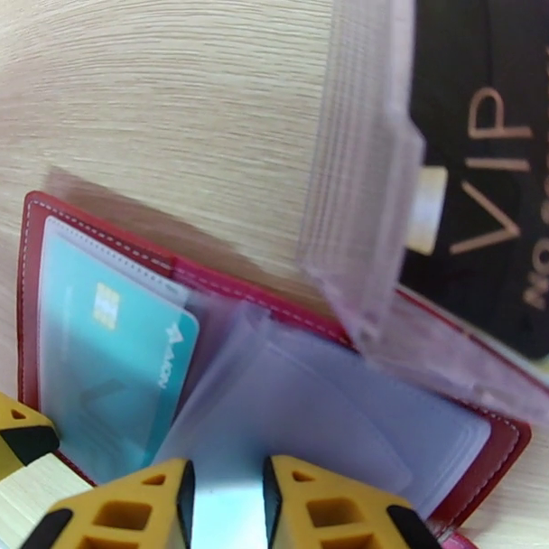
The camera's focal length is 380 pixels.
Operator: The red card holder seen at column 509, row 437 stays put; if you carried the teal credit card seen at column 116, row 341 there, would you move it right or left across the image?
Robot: right
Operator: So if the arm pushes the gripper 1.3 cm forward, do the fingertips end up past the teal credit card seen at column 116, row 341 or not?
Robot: no
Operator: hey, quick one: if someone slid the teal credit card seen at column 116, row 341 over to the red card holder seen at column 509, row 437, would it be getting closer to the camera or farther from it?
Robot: closer
